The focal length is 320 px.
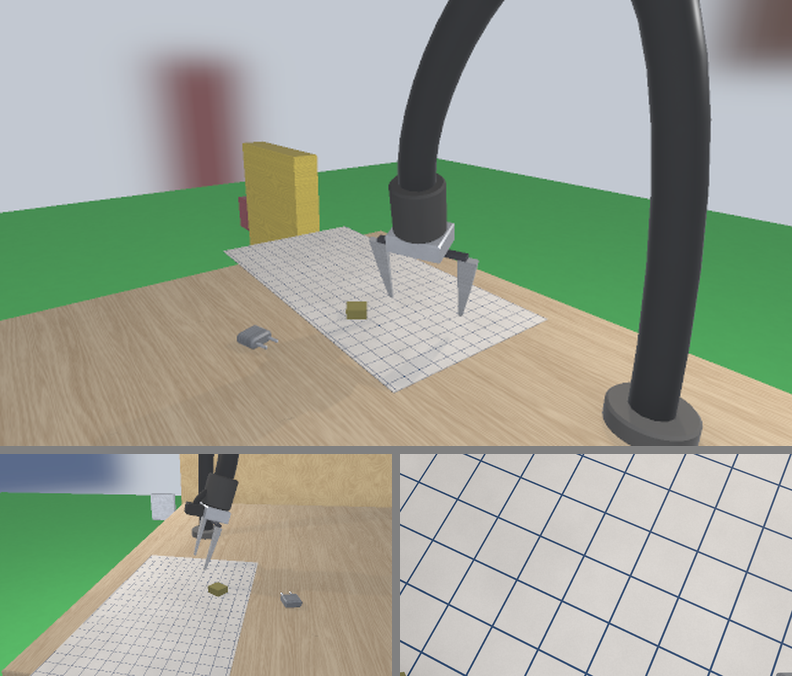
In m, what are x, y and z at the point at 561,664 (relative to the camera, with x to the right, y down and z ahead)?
(-0.015, 0.043, 0.139)

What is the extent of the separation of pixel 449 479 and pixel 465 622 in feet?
0.239

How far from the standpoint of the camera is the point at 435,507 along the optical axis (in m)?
0.160

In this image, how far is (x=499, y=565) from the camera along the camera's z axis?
0.151 metres

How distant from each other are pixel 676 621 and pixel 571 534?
0.206 feet

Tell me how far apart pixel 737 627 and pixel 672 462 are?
84mm

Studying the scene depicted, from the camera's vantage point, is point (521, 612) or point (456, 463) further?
point (456, 463)

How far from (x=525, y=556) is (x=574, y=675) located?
0.192 ft

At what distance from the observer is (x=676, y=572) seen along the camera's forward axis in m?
0.147

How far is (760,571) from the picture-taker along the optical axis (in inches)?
5.71

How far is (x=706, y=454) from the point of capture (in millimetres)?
160

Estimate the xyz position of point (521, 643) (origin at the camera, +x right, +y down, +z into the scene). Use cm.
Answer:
(-3.3, 3.5, 14.2)

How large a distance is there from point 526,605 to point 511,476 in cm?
6.6

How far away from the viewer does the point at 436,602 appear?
0.148 meters

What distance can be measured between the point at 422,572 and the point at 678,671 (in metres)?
0.125

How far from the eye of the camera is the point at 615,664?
0.138 meters

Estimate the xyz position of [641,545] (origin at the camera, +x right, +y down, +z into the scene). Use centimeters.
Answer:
(2.2, -0.9, 15.0)

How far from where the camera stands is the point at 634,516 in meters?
0.154

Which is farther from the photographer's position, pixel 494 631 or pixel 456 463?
pixel 456 463

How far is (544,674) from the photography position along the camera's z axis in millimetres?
139
